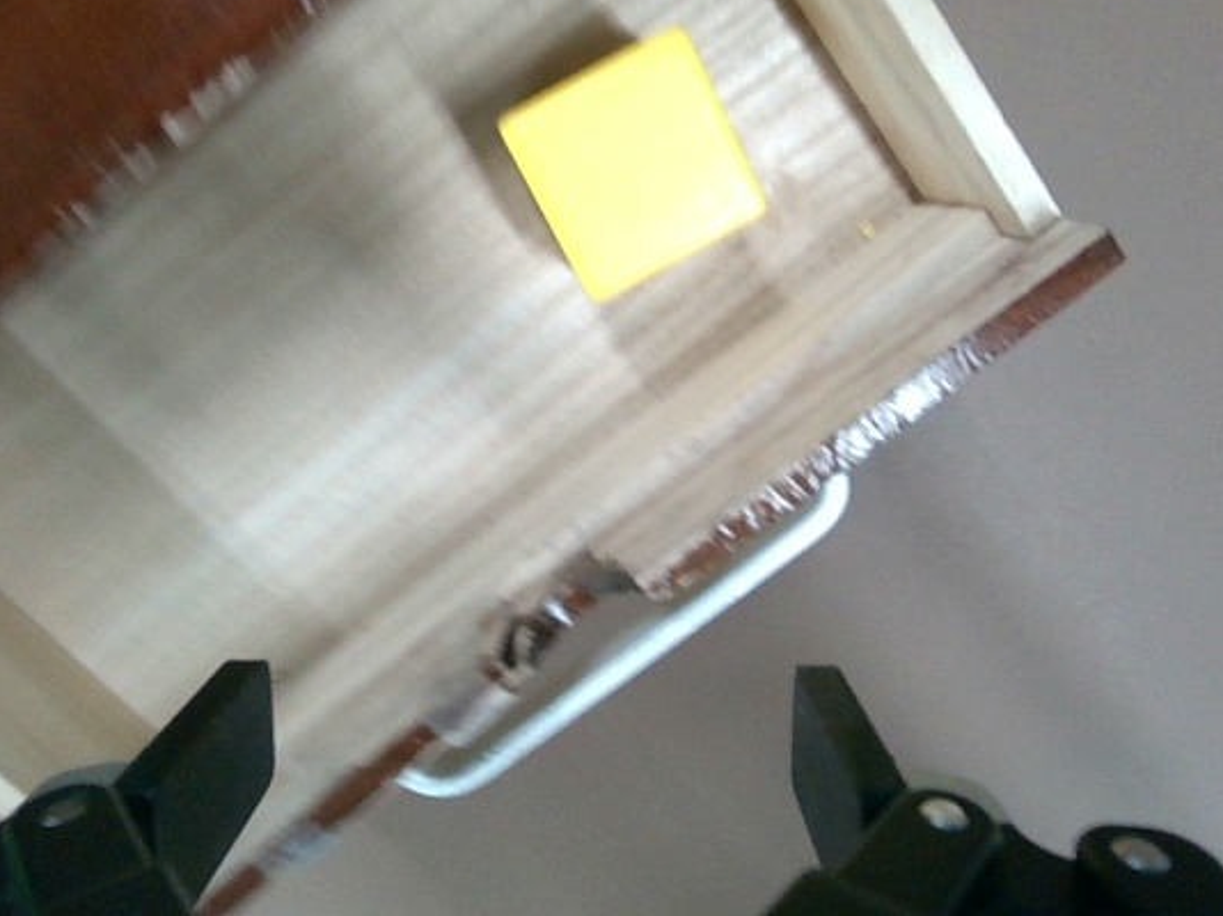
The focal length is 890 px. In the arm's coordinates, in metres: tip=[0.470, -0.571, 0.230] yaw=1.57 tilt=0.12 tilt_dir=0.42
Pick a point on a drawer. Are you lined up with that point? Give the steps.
Drawer: at (314, 417)
Going straight down, the gripper lands at: (536, 536)
Error right in the image ≈ -0.067 m
Error up in the image ≈ 0.030 m
Image right, in the arm's axes = (cos(yaw), sin(yaw)) = (cos(1.57), sin(1.57)) = (0.001, 1.000)
Image up, in the arm's axes = (-sin(yaw), cos(yaw)) = (-1.000, 0.001)
Move = error right × image right + error up × image up = -0.067 × (0.001, 1.000) + 0.030 × (-1.000, 0.001) = (-0.030, -0.067) m
New position = tip + move = (0.470, -0.571) + (-0.030, -0.067) = (0.440, -0.638) m
Length of the move = √((-0.030)² + (-0.067)²) = 0.073 m
Lined up (within 0.02 m)? 0.073 ≥ 0.02, so no
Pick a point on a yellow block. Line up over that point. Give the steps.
Yellow block: at (630, 159)
Going straight down, the gripper lands at: (536, 536)
Error right in the image ≈ 0.026 m
Error up in the image ≈ 0.102 m
Image right, in the arm's axes = (cos(yaw), sin(yaw)) = (cos(1.57), sin(1.57)) = (0.001, 1.000)
Image up, in the arm's axes = (-sin(yaw), cos(yaw)) = (-1.000, 0.001)
Move = error right × image right + error up × image up = 0.026 × (0.001, 1.000) + 0.102 × (-1.000, 0.001) = (-0.102, 0.026) m
New position = tip + move = (0.470, -0.571) + (-0.102, 0.026) = (0.368, -0.545) m
Length of the move = √((-0.102)² + 0.026²) = 0.105 m
Lined up to begin with (within 0.02 m)? 0.105 ≥ 0.02, so no
